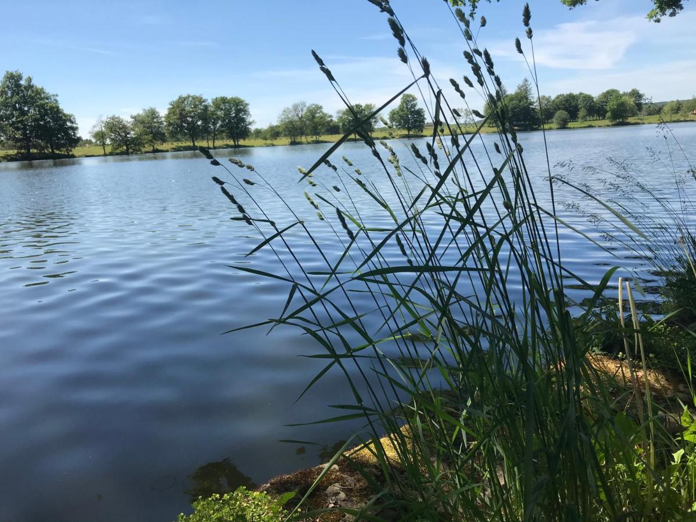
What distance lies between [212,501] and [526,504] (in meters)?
1.13

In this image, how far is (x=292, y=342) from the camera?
4.74m

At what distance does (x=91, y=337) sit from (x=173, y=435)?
221 cm

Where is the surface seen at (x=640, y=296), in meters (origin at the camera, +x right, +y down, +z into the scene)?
(3.03, 0.37, 5.07)

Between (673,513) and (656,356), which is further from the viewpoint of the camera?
(656,356)

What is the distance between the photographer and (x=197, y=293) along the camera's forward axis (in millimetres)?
6199

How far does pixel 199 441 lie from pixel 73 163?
199ft

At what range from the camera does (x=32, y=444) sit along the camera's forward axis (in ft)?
10.2

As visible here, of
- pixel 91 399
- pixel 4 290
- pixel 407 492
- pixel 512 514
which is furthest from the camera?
pixel 4 290

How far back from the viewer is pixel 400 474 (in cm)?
222

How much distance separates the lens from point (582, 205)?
10938 millimetres

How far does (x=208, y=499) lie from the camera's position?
69.5 inches

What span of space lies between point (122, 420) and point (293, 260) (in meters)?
3.99

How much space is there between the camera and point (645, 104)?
4715mm

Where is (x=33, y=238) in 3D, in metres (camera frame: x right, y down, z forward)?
(-6.90, -0.50, 10.73)

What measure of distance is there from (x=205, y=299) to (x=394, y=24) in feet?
17.2

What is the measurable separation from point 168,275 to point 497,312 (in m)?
4.58

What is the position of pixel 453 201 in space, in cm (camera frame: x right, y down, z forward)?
(30, -17, 138)

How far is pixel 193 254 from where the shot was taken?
8.39 meters

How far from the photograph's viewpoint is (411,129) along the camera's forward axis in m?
3.31

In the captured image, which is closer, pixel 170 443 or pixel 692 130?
pixel 170 443

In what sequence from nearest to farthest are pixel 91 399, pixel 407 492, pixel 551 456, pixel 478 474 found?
pixel 551 456
pixel 407 492
pixel 478 474
pixel 91 399

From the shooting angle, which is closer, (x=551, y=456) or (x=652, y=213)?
(x=551, y=456)
